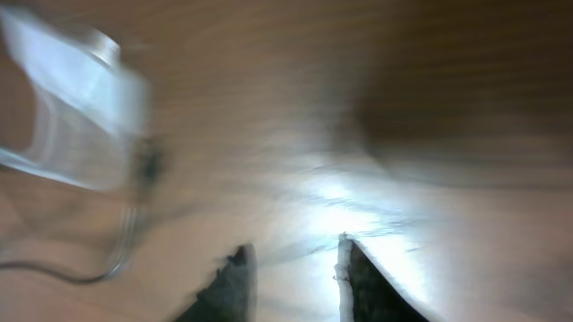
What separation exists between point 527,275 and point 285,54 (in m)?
0.129

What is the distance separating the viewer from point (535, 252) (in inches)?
4.56

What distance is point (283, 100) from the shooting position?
13.4cm

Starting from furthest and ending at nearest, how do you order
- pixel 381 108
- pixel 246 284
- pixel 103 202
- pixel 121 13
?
1. pixel 103 202
2. pixel 121 13
3. pixel 381 108
4. pixel 246 284

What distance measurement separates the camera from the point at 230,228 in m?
0.162

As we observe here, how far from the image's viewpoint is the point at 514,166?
11.1cm

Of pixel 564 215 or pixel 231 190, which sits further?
pixel 231 190

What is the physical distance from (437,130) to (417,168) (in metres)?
0.017

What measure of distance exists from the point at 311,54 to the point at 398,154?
52 mm

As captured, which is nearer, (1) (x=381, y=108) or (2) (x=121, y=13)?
(1) (x=381, y=108)

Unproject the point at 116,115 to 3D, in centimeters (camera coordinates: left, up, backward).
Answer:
(9.1, 2.4, -16.8)

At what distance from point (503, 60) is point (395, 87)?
3.5 centimetres

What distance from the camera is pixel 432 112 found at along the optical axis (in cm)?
11.6

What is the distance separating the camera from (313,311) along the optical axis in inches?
6.22

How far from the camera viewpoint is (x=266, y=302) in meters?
0.167

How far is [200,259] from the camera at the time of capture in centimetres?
17.5

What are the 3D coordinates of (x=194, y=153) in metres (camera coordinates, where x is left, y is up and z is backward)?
(0.046, 0.004, -0.157)

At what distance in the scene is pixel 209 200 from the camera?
0.530 feet

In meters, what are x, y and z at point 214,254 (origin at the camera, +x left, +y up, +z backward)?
(0.039, -0.051, -0.170)

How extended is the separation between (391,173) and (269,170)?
0.177ft

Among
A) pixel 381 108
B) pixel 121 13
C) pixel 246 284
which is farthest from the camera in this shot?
pixel 121 13

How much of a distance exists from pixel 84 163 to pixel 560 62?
228mm
